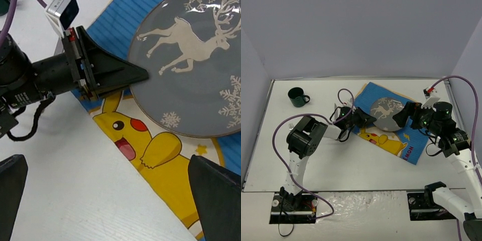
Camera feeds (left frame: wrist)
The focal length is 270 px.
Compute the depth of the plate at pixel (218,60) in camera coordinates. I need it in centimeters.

37.3

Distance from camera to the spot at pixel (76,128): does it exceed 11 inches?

yes

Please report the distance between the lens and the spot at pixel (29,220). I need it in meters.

0.472

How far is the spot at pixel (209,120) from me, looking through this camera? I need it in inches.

14.1

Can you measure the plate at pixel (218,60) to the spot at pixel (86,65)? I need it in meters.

0.179

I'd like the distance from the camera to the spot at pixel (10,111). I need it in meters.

0.373

